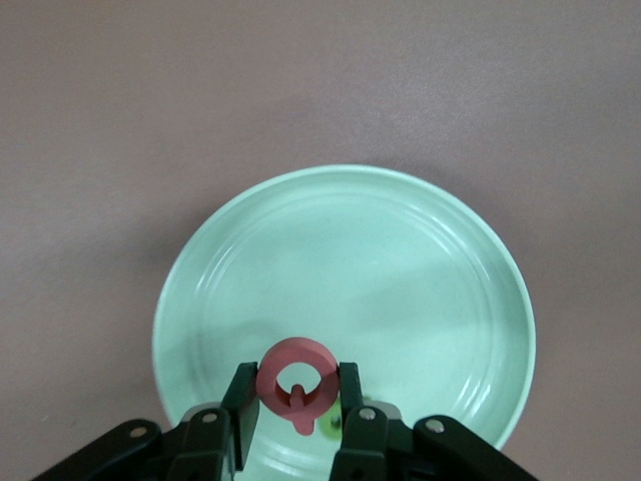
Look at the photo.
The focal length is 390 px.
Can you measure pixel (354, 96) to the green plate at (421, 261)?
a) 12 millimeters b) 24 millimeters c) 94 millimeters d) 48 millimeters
c
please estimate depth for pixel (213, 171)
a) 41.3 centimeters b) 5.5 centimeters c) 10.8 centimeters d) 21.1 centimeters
d
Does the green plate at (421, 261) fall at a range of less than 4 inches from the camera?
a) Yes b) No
b
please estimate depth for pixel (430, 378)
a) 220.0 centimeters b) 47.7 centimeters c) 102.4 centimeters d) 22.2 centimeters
d
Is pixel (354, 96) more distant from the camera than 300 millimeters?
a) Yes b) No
b
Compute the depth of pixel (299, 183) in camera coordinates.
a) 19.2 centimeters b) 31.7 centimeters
a
